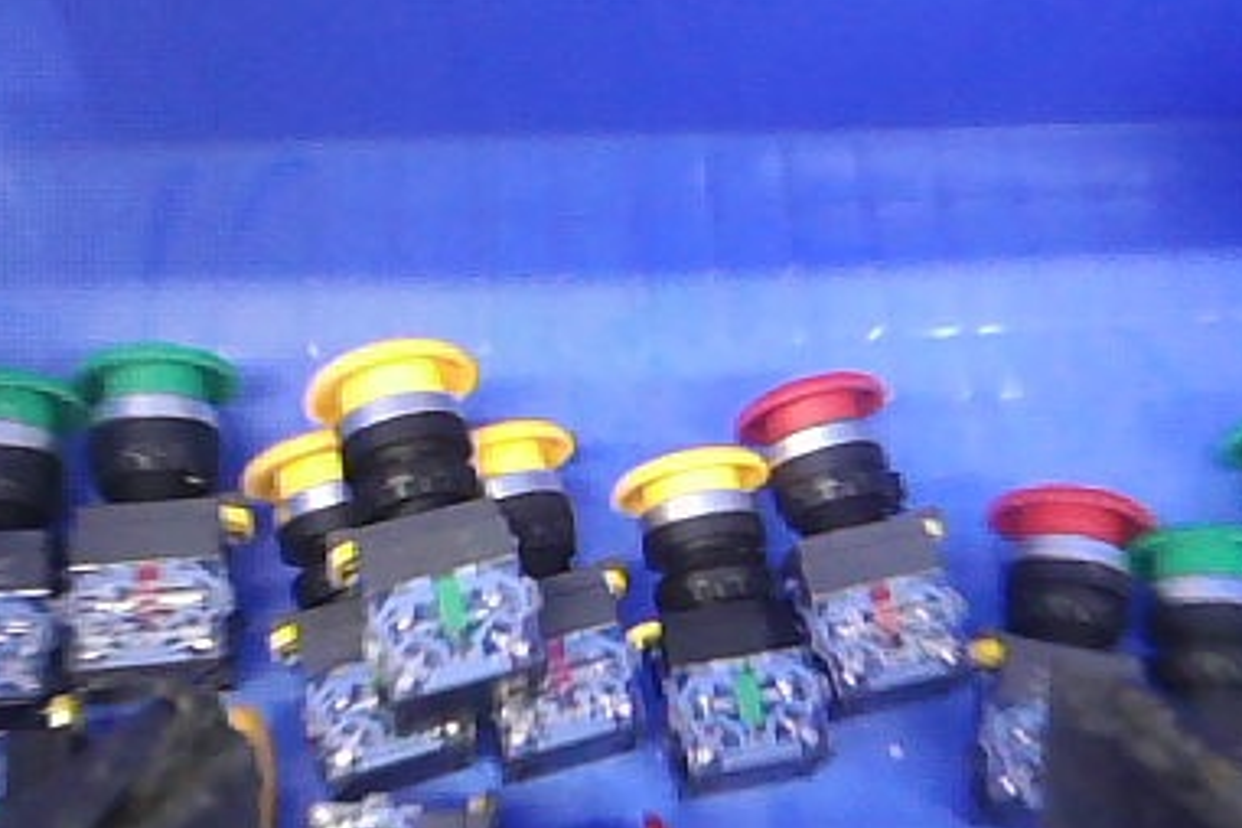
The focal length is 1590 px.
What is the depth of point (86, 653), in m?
0.340
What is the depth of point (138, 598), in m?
0.346
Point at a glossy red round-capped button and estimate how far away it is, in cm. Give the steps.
Pixel: (842, 396)
Edges: (738, 425), (882, 383)
Size in the image = √((882 - 738)² + (425 - 383)²) = 150 px
Physical size ≈ 3.6 cm
Distance = focal length · physical size / size in the image = 1590 · 3.6 / 150 = 38.2 cm
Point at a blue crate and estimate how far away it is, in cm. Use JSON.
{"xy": [1132, 79], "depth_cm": 43.8}
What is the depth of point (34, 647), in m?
0.340
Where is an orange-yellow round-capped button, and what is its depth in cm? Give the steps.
Pixel: (392, 366)
Edges: (307, 394), (469, 358)
Size in the image = √((469 - 307)² + (394 - 358)²) = 166 px
Physical size ≈ 3.6 cm
Distance = focal length · physical size / size in the image = 1590 · 3.6 / 166 = 34.5 cm
